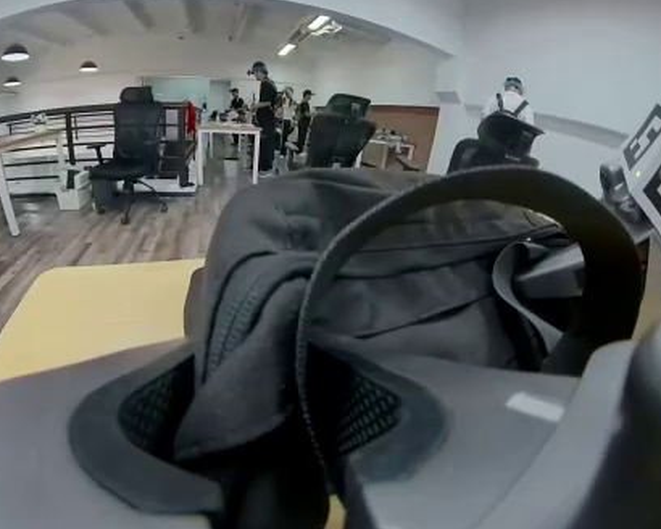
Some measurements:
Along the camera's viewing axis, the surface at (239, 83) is four hundred fifteen centimetres out.
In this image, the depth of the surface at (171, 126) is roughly one hundred eighty-nine centimetres.
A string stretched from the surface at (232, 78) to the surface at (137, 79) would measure two hundred fifteen centimetres.
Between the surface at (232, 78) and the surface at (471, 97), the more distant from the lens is the surface at (232, 78).
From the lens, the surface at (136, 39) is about two hundred sixty-two centimetres away.
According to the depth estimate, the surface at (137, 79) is three hundred eleven centimetres from the camera.
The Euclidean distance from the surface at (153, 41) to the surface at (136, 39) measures forty-two centimetres.
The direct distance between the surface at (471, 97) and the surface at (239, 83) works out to four hundred fifty-three centimetres.
